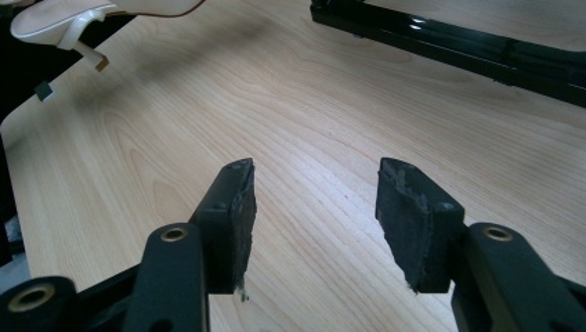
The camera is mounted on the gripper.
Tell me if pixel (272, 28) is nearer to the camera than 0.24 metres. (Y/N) N.
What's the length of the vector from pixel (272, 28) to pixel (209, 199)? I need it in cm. approx 30.3 centimetres
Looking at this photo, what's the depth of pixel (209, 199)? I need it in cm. Around 7.7 centimetres.
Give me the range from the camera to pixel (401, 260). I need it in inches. Roughly 3.3 inches.
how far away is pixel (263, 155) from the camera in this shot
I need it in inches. Roughly 9.6 inches.
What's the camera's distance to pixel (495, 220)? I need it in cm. Its depth is about 16.7 centimetres.
